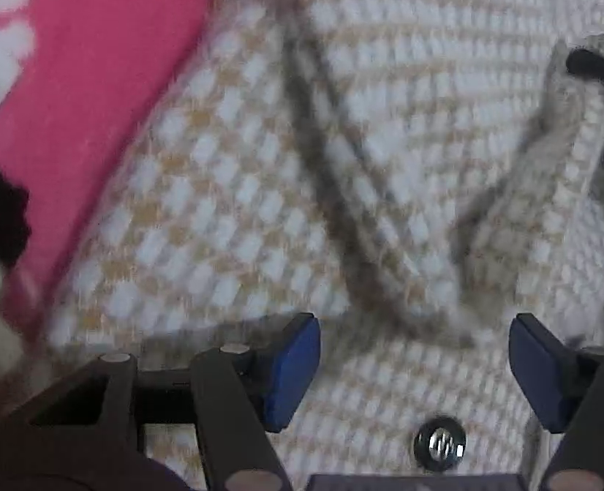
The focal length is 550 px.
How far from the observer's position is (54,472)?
6.3 cm

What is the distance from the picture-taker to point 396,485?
2.47 inches

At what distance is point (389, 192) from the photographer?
16.0cm

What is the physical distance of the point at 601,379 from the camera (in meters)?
0.082

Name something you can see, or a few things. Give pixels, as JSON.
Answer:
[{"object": "dark button", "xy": [441, 443]}]

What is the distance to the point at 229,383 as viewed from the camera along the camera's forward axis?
0.094 m

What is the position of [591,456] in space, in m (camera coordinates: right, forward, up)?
(0.038, 0.063, -0.030)

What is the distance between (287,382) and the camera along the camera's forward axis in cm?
11.1

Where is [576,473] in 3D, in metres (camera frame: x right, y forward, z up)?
(0.034, 0.060, -0.031)

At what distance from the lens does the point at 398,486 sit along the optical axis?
0.205 feet

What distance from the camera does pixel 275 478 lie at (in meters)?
0.067
